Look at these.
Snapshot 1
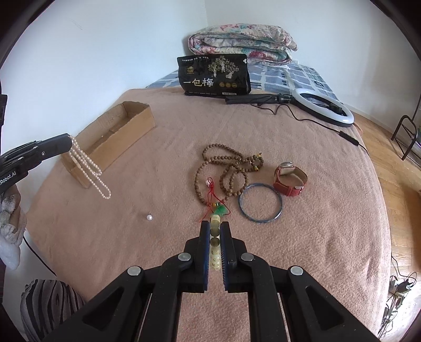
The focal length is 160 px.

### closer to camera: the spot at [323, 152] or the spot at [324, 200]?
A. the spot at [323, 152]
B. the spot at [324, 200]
B

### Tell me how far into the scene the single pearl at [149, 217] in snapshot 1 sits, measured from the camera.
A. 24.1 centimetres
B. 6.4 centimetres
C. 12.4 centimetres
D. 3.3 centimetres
A

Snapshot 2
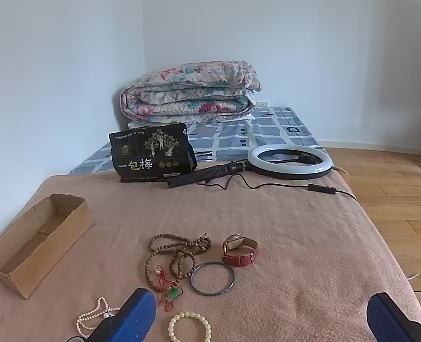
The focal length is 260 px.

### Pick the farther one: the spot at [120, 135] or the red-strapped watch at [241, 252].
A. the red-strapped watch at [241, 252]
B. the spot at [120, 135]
B

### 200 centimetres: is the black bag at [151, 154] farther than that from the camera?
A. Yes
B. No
B

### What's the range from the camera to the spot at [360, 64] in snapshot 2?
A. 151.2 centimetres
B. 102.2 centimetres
A

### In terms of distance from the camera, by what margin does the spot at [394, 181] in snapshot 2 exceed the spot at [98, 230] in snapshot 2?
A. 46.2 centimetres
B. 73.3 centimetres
B

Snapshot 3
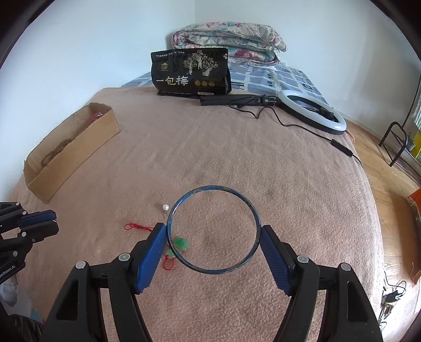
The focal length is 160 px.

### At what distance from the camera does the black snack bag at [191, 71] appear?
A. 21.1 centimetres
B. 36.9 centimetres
B

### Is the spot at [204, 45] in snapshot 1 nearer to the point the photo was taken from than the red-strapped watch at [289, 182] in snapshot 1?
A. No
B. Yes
A

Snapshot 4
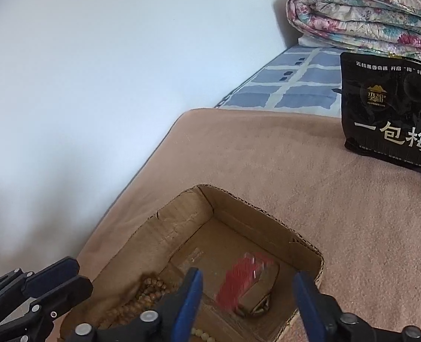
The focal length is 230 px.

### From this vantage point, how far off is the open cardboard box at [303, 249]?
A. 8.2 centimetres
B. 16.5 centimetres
B

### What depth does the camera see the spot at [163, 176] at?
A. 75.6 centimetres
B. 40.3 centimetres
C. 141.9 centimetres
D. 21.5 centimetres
B

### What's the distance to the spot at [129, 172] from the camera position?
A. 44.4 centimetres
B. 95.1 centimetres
A

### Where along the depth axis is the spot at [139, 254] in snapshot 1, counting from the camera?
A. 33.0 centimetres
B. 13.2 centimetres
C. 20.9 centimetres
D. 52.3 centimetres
C

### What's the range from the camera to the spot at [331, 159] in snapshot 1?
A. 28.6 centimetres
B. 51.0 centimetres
A

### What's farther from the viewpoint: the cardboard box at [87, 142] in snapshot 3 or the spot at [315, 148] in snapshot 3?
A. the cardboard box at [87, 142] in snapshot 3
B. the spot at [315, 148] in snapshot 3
B

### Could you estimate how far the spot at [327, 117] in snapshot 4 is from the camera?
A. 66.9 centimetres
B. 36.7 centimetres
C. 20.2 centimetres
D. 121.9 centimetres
B

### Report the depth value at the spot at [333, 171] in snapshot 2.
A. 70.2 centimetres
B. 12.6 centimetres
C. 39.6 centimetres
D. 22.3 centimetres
A

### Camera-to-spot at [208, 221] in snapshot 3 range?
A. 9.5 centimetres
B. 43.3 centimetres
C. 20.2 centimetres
C

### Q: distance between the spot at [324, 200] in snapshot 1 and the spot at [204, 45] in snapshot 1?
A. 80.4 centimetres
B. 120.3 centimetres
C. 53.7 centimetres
B

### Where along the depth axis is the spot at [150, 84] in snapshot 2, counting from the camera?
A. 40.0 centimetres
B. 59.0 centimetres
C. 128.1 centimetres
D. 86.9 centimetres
C

